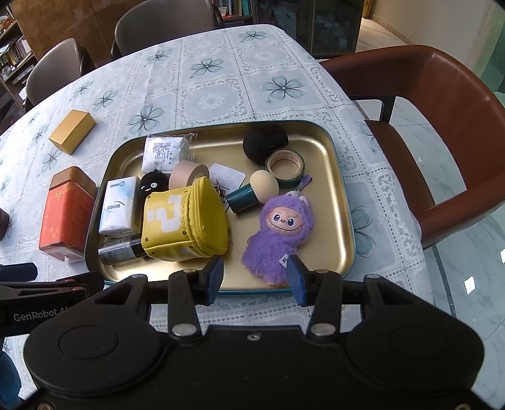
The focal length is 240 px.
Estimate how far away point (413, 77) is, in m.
0.539
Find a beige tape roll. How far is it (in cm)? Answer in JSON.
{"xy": [186, 171], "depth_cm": 24.9}
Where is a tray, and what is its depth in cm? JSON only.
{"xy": [330, 248], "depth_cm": 24.8}
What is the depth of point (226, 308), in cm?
23.0
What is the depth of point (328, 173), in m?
0.286
